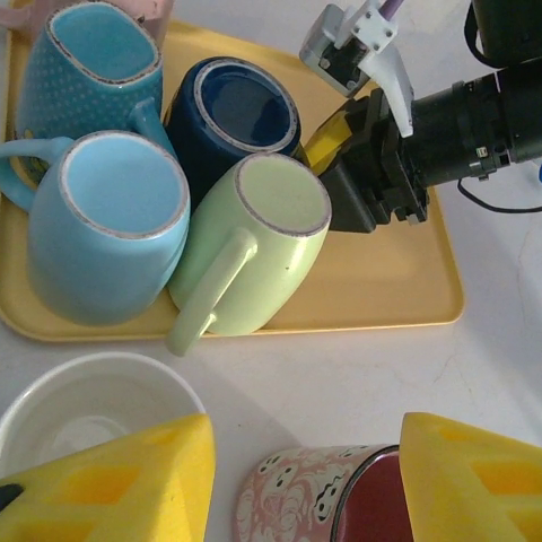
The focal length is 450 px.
The tray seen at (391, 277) lies to the gripper's right.
The alignment correction needed for the pink ghost mug seen at (29, 19) in the tool frame is 18 cm to the left and 10 cm up.
Along the gripper's pointing direction, the pink ghost mug seen at (29, 19) lies ahead of the fingertips by 26 cm.
